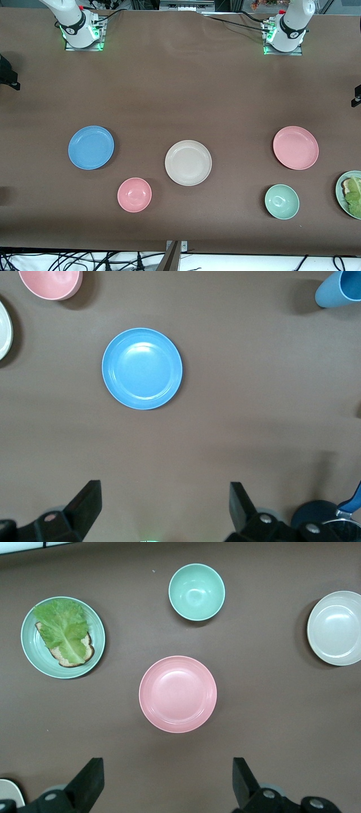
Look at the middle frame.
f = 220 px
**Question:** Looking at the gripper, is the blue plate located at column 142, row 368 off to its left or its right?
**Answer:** left

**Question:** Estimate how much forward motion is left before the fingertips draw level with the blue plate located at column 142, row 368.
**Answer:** about 40.4 cm

